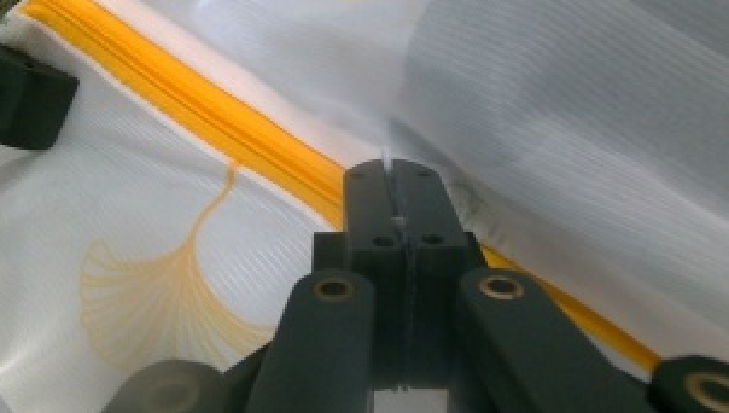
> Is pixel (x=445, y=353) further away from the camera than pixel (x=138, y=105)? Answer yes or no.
no
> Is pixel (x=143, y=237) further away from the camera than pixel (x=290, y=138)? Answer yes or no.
yes
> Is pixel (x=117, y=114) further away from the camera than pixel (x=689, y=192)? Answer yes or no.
yes
